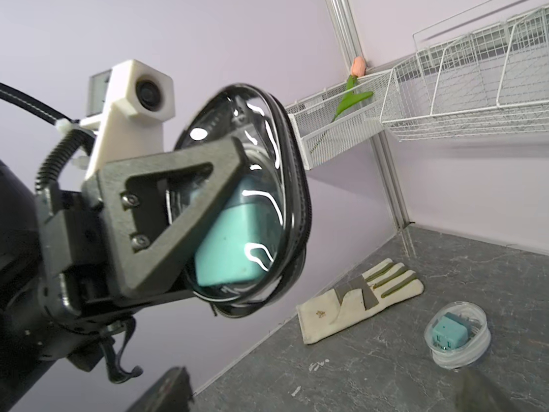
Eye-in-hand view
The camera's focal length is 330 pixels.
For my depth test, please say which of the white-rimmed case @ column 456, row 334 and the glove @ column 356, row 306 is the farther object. It's the glove.
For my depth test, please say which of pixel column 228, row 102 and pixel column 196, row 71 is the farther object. It's pixel column 196, row 71.
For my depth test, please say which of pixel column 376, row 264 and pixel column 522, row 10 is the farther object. It's pixel column 376, row 264.
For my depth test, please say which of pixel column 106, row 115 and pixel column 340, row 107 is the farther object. It's pixel column 340, row 107.
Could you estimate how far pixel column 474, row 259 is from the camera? Approximately 63.4 cm.
